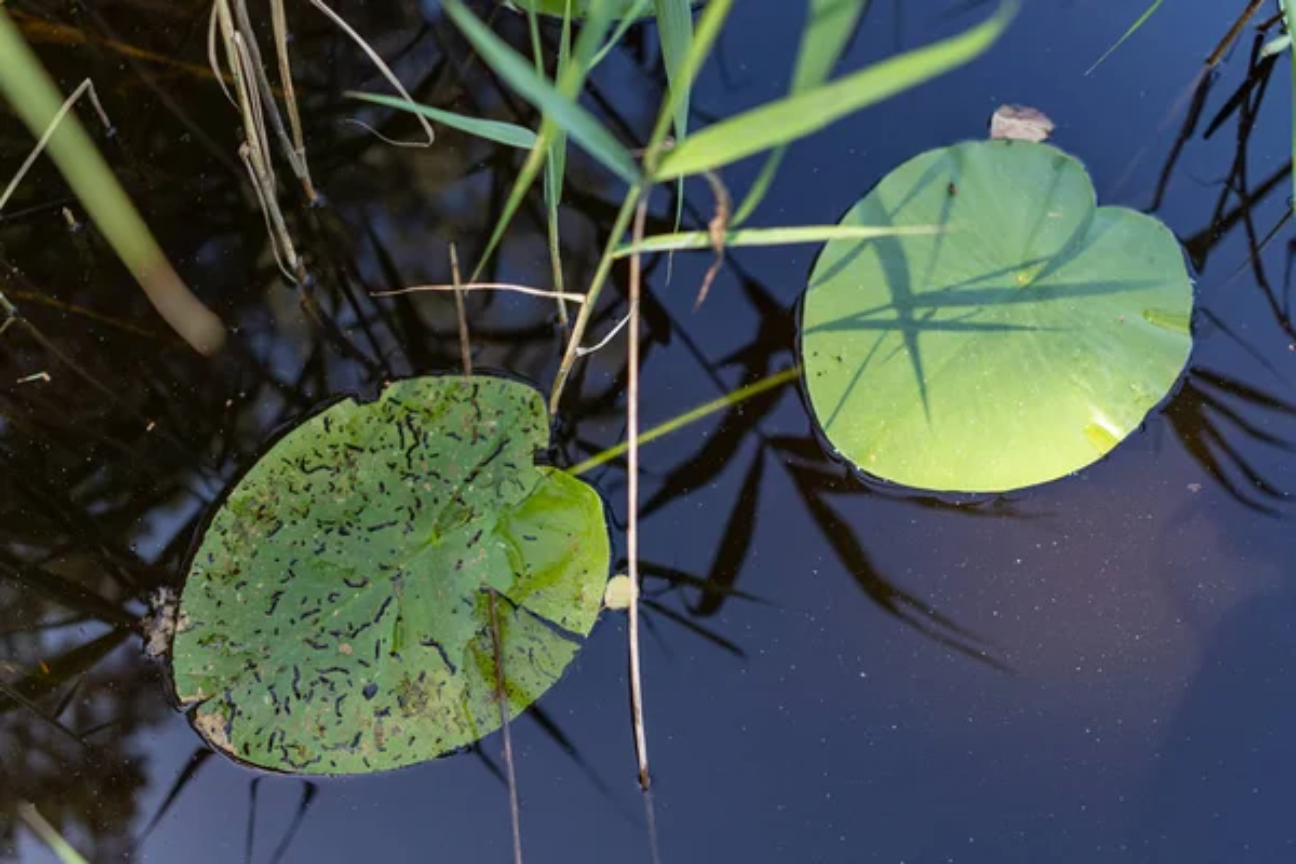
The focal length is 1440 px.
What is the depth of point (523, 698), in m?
0.782
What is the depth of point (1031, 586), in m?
0.821
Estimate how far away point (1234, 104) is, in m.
0.943
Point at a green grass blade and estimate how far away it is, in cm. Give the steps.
Position in the image: (770, 238)
Endpoints: (618, 247), (938, 230)
Span in the image = √((938 - 618)² + (247 - 230)²) = 320 px
True span ≈ 14.9 cm
Depth = focal length · true span / span in the image = 1440 · 14.9 / 320 = 67.0 cm
